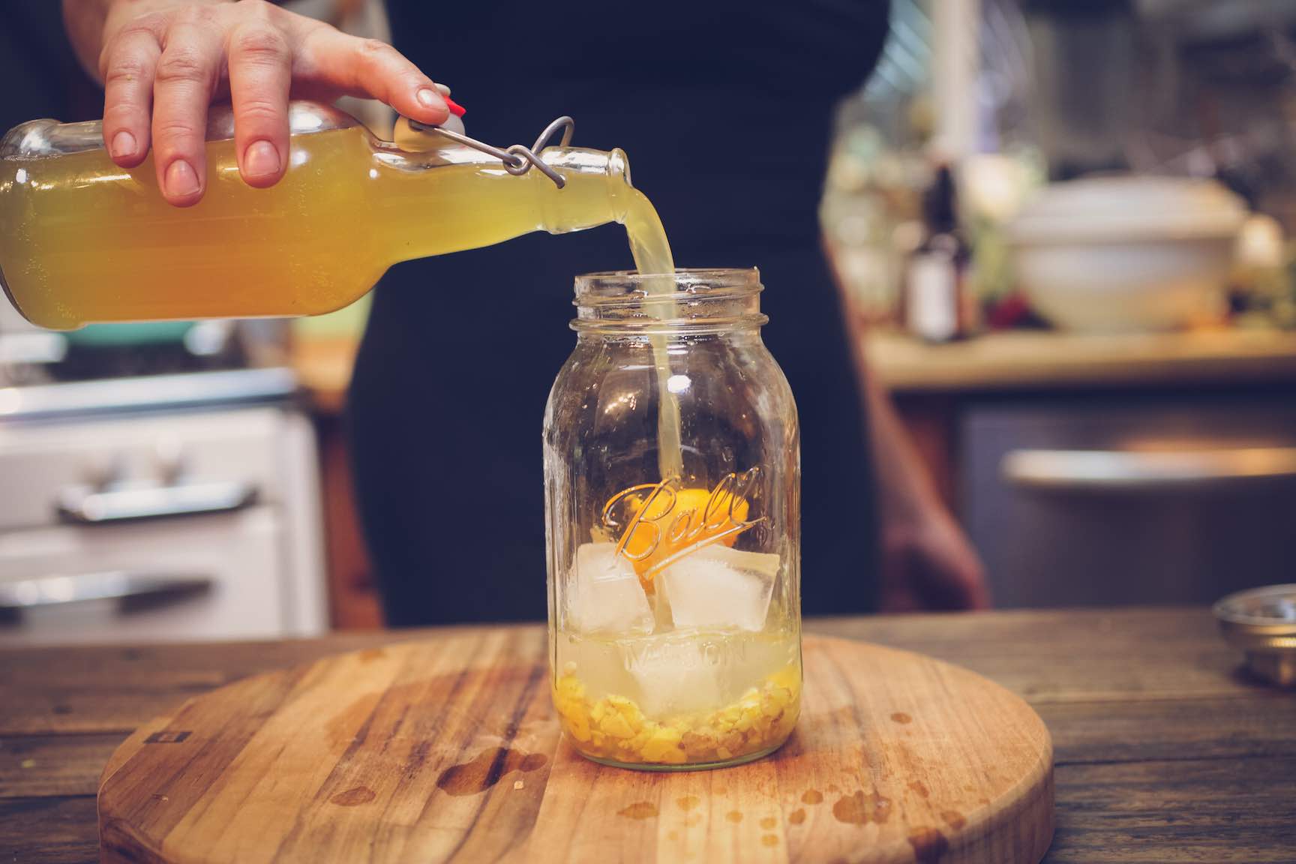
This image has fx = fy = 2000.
Input: Compute the depth of the bottle neck @ (490, 199) in camera coordinates. (Unit: inches) Roughly is fine.
Output: 28 inches
Input: Let me know the depth of the mason jar @ (673, 526). (Unit: inches) Roughly is fine.
Output: 28 inches
Input: what is distance between the mason jar @ (673, 526) and the metal wire clasp @ (514, 151)
(Unit: inches) Roughly is fine.
Output: 6 inches
Input: Is the metal wire clasp @ (514, 151) in excess of 19 inches from the lens?
Output: yes
Input: How much more remote from the camera is the spot at (457, 500) than the spot at (156, 110), in inches? Roughly is fine.
Output: 15 inches
Input: How big is the depth gap between the spot at (861, 7) and the spot at (759, 406), in inches? Roughly is fine.
Output: 12 inches
Input: Please report the distance between the lens and the ice cube @ (721, 588). (Unit: inches) Roughly is fine.
Output: 28 inches
